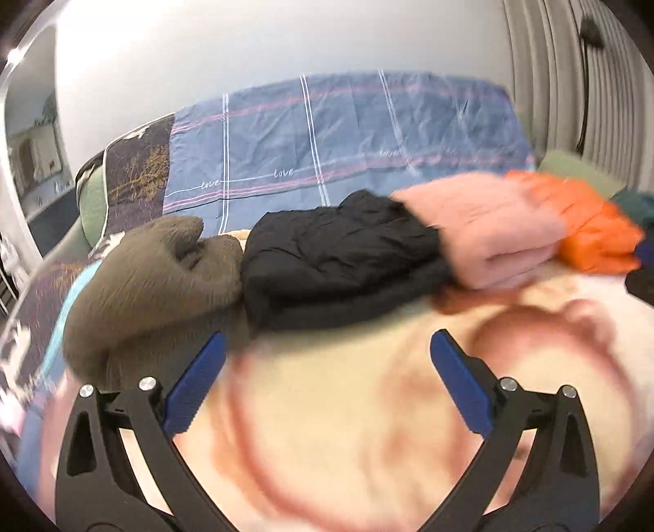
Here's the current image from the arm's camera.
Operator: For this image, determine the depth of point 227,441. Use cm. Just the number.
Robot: 16.1
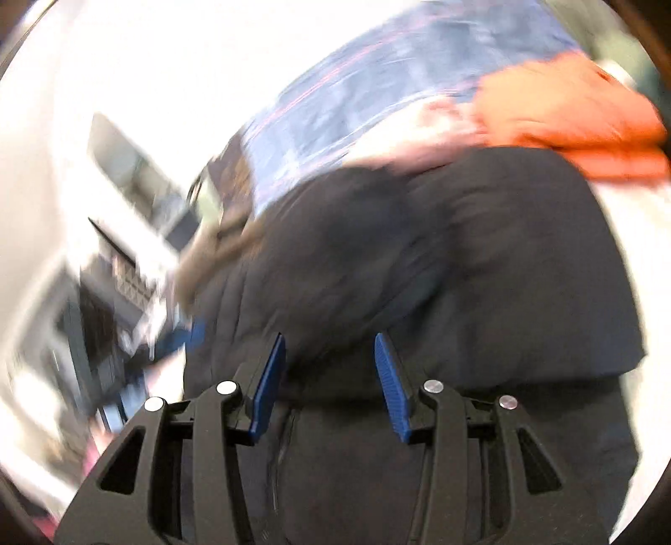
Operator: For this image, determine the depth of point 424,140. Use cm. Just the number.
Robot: 25.0
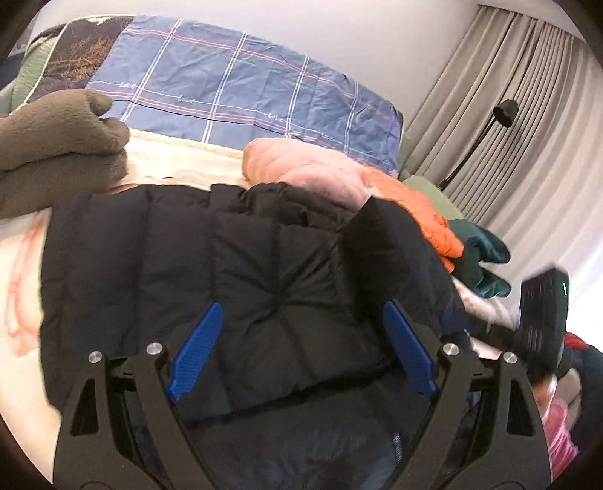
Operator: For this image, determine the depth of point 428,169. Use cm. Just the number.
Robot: 133.9
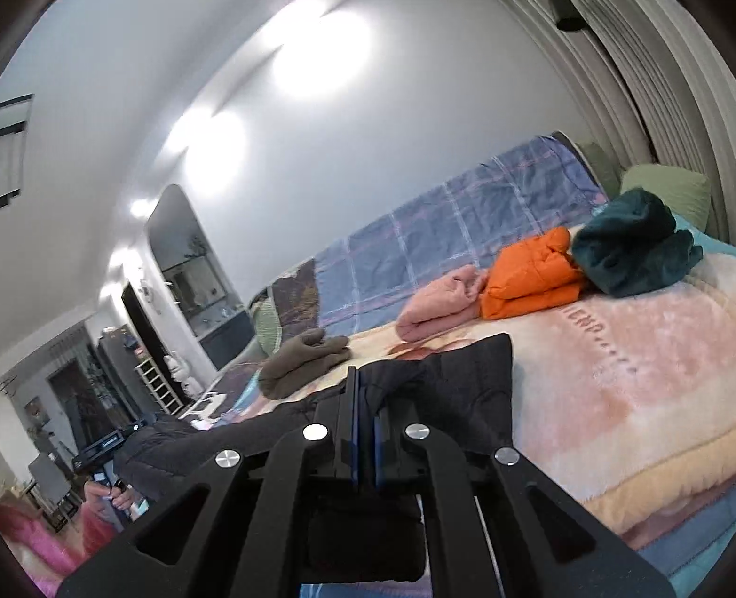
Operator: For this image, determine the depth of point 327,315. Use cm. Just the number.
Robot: 153.1
